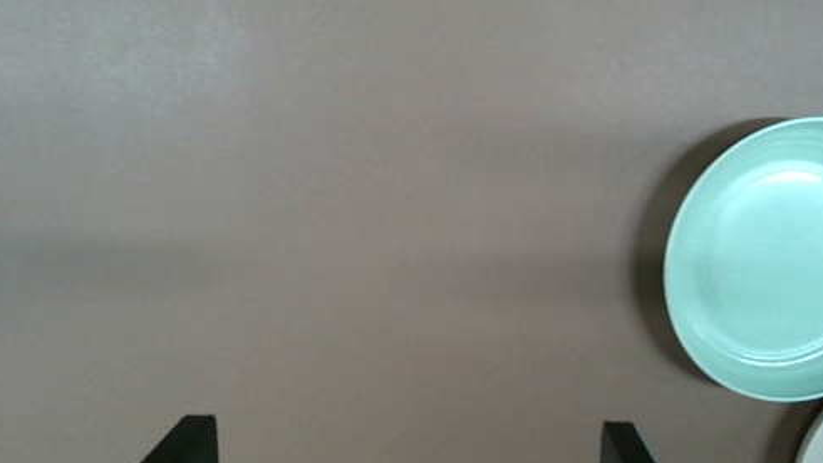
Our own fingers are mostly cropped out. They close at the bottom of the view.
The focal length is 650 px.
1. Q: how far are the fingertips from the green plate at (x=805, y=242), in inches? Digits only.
15.4
